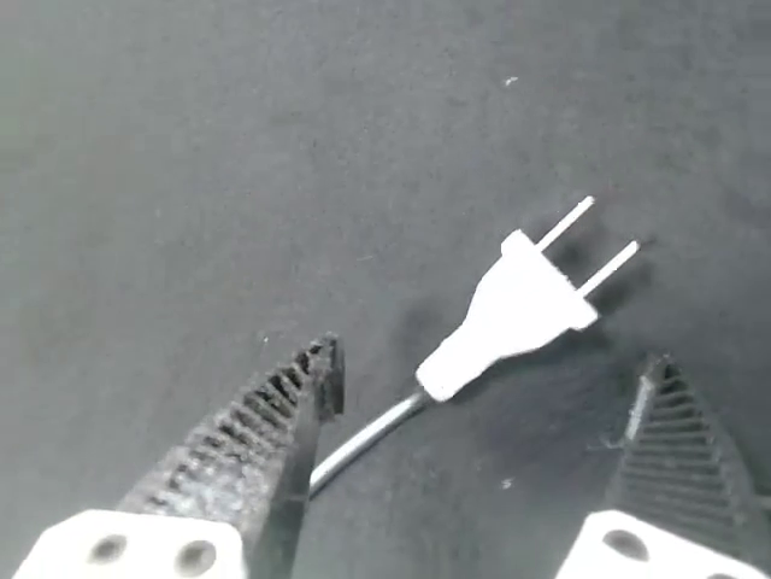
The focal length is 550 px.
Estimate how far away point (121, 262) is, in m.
0.171
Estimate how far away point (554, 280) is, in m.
0.117
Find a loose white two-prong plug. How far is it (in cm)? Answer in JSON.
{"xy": [512, 315], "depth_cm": 12.1}
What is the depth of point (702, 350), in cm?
11.2
